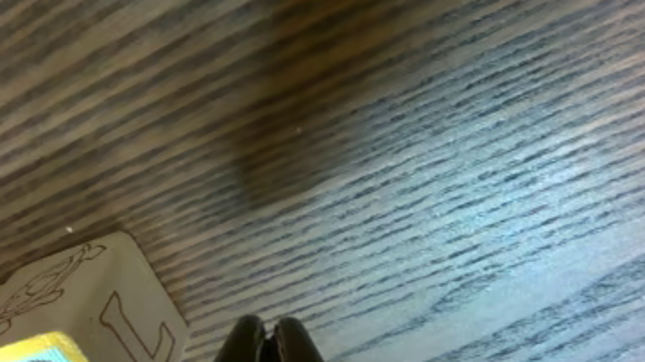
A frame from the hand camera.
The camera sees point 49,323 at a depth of 10 cm.
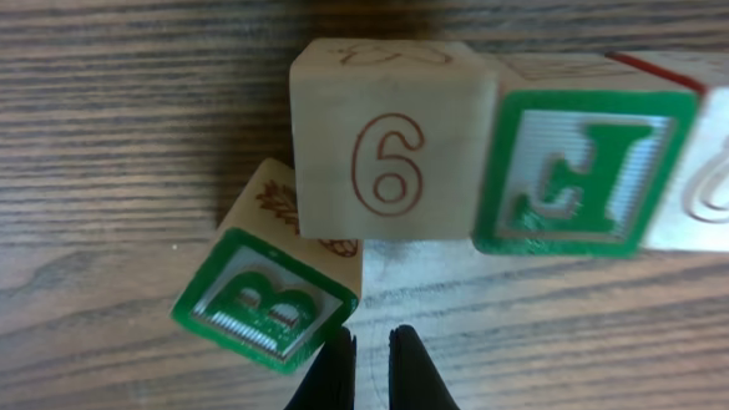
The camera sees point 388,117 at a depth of 6 cm.
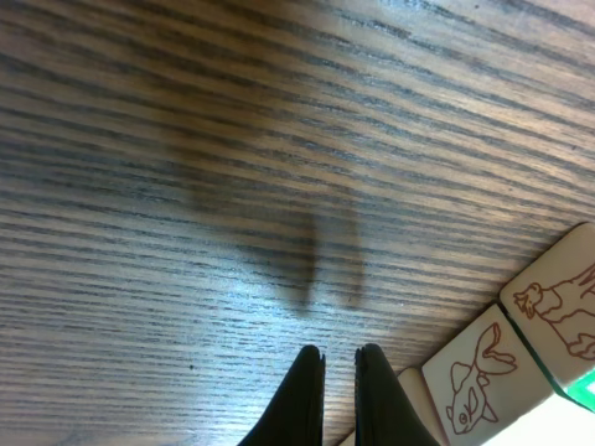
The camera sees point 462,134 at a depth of 8 cm.
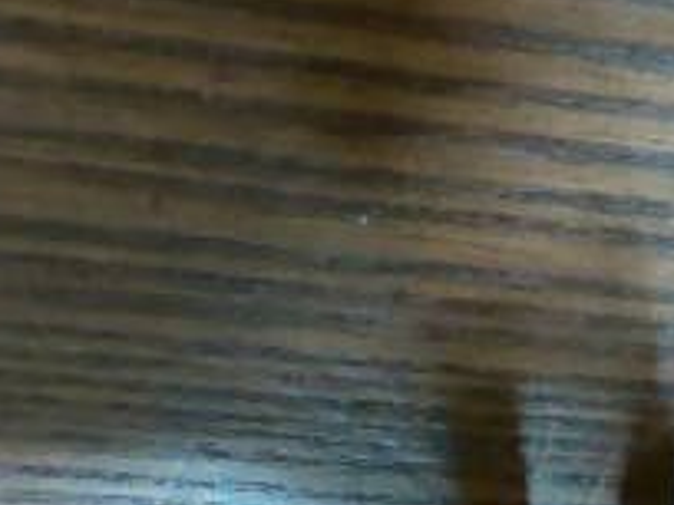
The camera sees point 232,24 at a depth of 7 cm.
